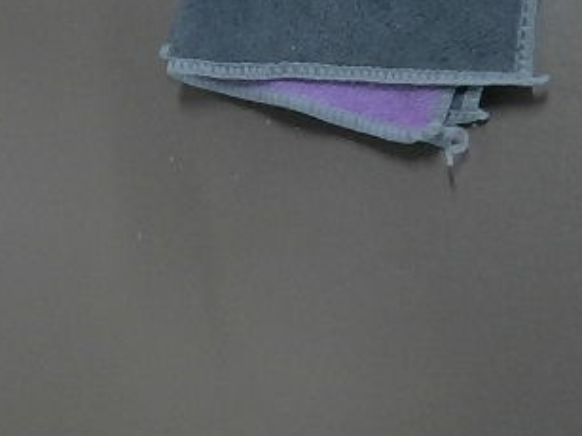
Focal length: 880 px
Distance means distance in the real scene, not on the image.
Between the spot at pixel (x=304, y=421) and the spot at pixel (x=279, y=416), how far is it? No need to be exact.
0.01 m.
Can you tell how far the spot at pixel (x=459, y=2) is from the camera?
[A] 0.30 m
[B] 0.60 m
A
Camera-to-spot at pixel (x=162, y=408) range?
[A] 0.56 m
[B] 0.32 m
B
